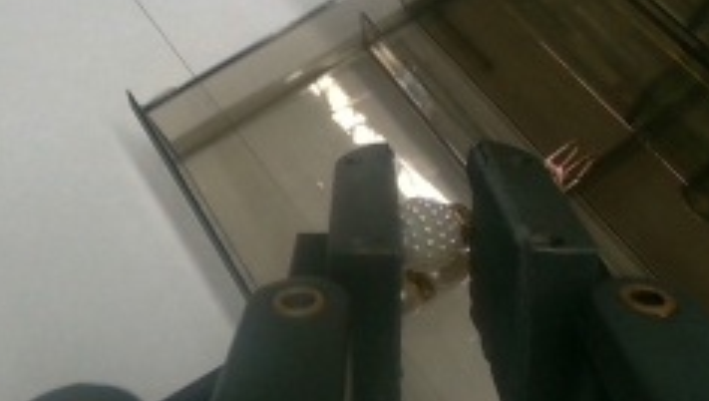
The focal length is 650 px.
Of the spot at pixel x=569, y=37 and the spot at pixel x=175, y=175, which is a longer way from the camera?
Answer: spot at pixel x=175, y=175
Of the spot at pixel x=429, y=67 and the spot at pixel x=680, y=363, which is a longer way from the camera?
Answer: spot at pixel x=429, y=67
How much distance separates the camera from the shallow drawer near x=252, y=124, in cm? Number only.
Answer: 19.0
If you stretched a string from the spot at pixel x=680, y=363 straight to the shallow drawer near x=252, y=124, how long would it be, in cm? Number only.
Answer: 14.8
If I drew a straight line from the spot at pixel x=279, y=121 to the spot at pixel x=429, y=67, how long would it be, in cm? Number only.
Answer: 4.8
